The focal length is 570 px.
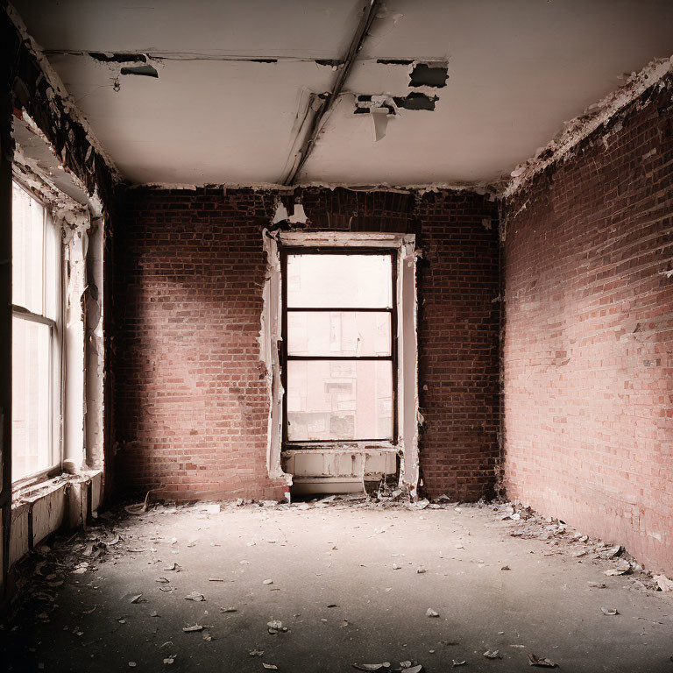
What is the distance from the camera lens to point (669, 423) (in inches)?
131

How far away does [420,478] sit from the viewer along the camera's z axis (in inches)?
217

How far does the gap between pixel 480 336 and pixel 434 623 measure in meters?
3.22

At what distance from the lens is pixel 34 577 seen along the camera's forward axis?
3.39m

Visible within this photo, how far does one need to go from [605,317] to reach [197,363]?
357 centimetres

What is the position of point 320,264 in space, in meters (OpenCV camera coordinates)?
(-0.16, -0.73, 5.76)

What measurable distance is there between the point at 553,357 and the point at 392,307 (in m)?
1.70

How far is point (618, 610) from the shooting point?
9.90 ft

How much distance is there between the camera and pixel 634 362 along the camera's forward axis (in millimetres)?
3656

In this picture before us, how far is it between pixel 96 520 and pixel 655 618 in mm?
3981

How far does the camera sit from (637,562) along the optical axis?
142 inches

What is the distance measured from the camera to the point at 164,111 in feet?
13.0

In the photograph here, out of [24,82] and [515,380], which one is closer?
[24,82]

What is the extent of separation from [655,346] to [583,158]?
1.60 metres

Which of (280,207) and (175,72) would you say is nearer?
(175,72)

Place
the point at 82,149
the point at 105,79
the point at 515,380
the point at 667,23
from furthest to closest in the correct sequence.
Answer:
the point at 515,380, the point at 82,149, the point at 105,79, the point at 667,23

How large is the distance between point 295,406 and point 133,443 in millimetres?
1575

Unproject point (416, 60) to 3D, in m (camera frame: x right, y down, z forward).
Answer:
(0.47, -1.60, 3.30)

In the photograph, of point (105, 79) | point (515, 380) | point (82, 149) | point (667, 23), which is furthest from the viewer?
point (515, 380)

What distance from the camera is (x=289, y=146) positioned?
4.61 m

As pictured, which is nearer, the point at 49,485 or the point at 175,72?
the point at 175,72

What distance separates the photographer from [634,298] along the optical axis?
366 cm

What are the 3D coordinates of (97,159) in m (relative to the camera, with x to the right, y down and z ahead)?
(-1.96, -1.46, 4.68)
